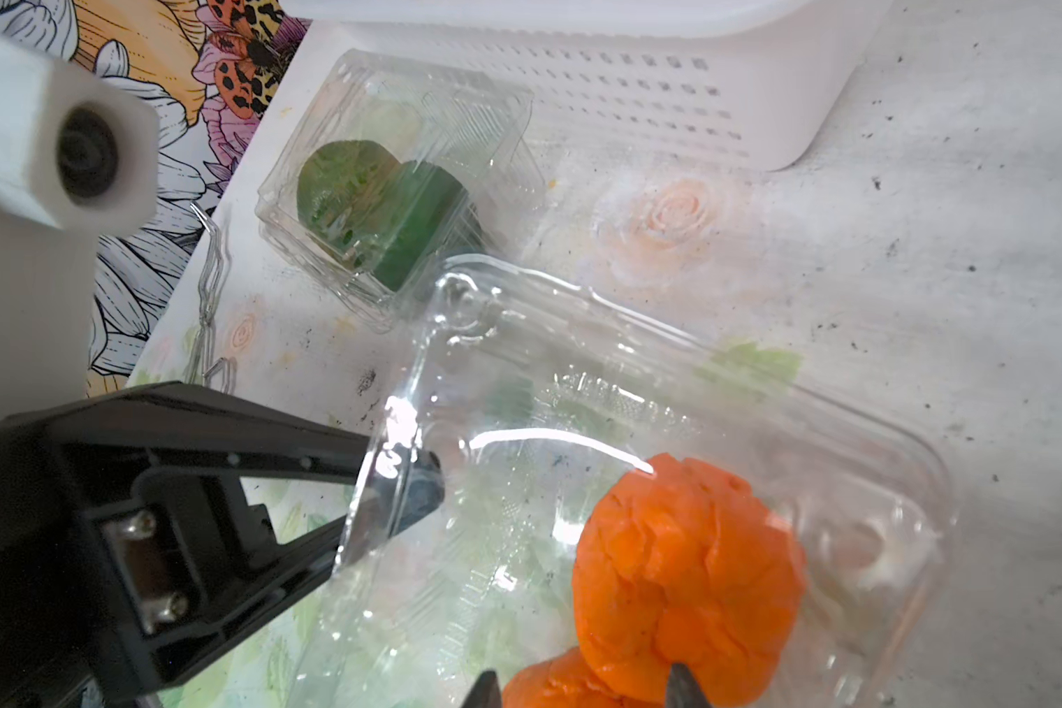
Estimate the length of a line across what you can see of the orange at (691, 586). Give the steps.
Actual size ≈ 6.3 cm
Edge pixels: (577, 553), (795, 617)
Size in pixels = √((795 - 577)² + (617 - 553)²) = 227 px
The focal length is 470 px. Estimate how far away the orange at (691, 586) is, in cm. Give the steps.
Depth = focal length · actual size / size in pixels = 470 · 6.3 / 227 = 13.0 cm
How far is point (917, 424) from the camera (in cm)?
16.7
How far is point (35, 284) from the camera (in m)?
0.112
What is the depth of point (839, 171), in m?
0.203
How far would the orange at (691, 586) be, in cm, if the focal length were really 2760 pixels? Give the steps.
Depth = focal length · actual size / size in pixels = 2760 · 6.3 / 227 = 76.6 cm
